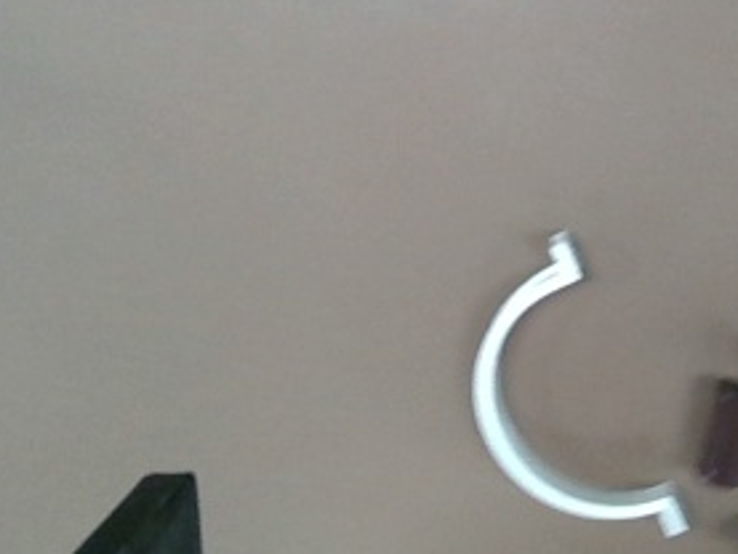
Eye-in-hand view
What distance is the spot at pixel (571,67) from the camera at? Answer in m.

0.605m.

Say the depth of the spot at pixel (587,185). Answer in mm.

620mm.

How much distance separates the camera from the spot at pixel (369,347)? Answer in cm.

68.5cm.

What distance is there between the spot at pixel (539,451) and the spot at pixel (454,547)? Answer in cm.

8.9cm.

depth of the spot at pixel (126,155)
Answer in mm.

697mm.

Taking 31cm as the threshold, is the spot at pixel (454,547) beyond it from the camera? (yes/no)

Yes.

